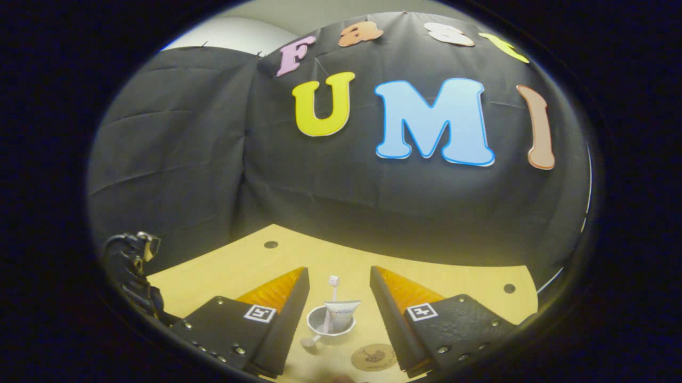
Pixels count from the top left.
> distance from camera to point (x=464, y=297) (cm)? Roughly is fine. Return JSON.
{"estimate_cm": 6}
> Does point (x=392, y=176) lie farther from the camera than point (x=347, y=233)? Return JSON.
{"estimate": false}
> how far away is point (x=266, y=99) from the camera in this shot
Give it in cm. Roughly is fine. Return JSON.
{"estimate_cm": 74}
